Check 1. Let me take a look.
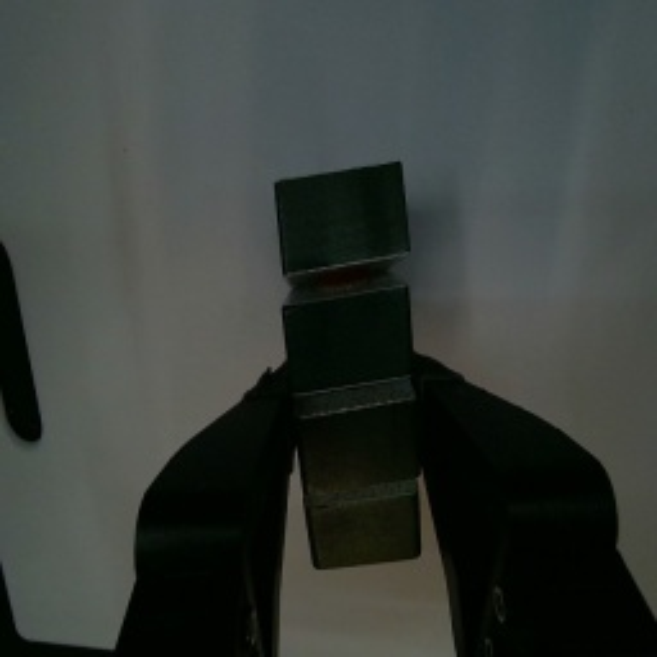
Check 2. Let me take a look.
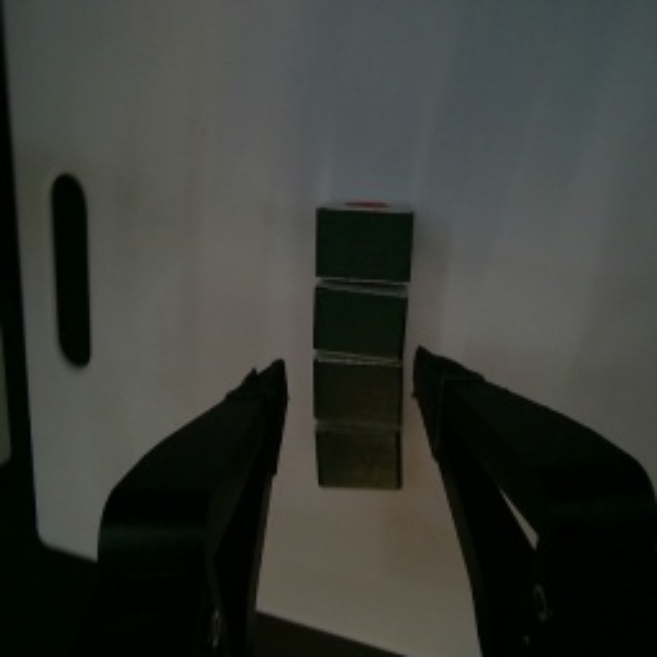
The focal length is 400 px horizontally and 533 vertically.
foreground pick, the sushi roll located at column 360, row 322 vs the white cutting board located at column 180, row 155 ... The sushi roll
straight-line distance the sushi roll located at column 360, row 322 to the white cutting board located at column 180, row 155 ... 11.2 cm
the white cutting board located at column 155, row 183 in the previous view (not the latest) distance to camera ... 17.6 cm
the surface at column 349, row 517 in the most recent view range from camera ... 20.8 cm
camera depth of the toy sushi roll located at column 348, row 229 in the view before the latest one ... 10.7 cm
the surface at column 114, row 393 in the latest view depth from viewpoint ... 22.2 cm
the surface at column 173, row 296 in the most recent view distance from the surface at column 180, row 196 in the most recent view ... 3.8 cm
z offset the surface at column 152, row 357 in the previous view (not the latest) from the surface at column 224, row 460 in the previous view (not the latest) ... 10.8 cm
